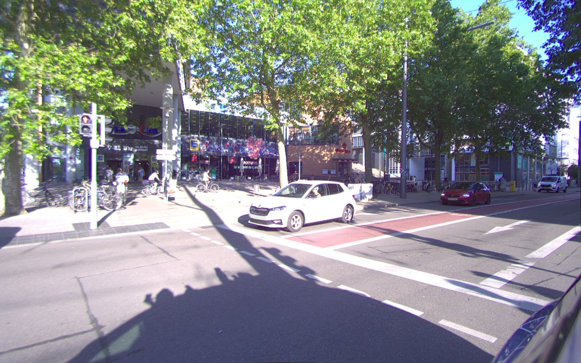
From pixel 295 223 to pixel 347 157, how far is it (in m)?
43.0

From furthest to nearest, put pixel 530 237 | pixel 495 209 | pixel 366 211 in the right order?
pixel 495 209, pixel 366 211, pixel 530 237

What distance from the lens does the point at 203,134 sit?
1702 inches

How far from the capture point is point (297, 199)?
352 inches

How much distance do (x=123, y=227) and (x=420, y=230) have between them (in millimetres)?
8684

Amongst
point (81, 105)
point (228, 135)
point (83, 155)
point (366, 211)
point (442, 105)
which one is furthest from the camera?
point (228, 135)

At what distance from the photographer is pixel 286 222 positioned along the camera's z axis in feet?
27.7

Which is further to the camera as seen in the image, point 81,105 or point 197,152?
point 197,152

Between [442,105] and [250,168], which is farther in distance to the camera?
[250,168]

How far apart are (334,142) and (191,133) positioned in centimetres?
2320

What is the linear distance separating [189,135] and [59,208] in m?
30.5

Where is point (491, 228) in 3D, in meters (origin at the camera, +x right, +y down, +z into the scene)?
(6.06, 1.44, 8.87)

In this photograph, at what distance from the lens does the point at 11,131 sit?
29.8ft

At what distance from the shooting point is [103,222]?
945cm

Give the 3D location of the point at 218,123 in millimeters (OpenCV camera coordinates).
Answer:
(-10034, -7759, 44476)

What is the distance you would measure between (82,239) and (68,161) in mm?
27783

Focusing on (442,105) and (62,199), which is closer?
(62,199)

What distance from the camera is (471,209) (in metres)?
14.3

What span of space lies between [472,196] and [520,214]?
15.4ft

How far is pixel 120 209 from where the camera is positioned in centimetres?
1211

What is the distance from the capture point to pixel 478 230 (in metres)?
8.56

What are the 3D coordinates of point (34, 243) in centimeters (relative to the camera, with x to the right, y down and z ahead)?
(-598, 150, 712)

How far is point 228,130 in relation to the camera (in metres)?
45.4
